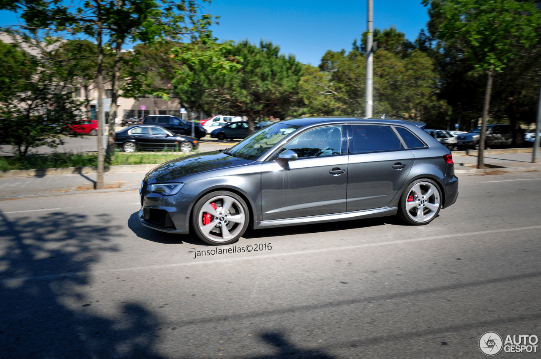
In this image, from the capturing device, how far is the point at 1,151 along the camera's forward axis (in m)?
14.1

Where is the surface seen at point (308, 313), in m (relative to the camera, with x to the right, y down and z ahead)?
(0.33, 1.16, 3.59)

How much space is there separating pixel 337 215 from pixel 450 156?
7.67ft

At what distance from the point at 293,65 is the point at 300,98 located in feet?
8.32

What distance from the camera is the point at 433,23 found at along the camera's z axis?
29844 mm

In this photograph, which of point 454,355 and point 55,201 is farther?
point 55,201

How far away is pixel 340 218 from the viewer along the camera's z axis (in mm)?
5895

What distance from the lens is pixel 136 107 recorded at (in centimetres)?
6569

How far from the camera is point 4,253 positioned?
5258 mm

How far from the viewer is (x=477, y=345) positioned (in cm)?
311

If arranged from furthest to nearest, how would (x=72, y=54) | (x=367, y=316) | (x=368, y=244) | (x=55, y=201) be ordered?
1. (x=72, y=54)
2. (x=55, y=201)
3. (x=368, y=244)
4. (x=367, y=316)

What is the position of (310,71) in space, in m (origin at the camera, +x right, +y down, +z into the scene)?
(2.36, -6.32, 24.38)

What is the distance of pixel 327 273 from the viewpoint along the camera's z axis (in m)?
4.52

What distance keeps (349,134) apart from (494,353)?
143 inches

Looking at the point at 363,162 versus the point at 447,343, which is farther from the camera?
the point at 363,162

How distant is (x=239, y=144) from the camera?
22.2ft

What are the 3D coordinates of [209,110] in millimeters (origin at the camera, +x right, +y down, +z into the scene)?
(-4669, -5278, 31609)

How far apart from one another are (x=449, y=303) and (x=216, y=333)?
6.99 ft

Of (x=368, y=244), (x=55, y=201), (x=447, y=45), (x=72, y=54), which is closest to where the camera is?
(x=368, y=244)

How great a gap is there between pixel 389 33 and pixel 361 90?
16593 mm

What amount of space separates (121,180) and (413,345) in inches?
388

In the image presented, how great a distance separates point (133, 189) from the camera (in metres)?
10.5

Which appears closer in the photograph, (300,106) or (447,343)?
(447,343)
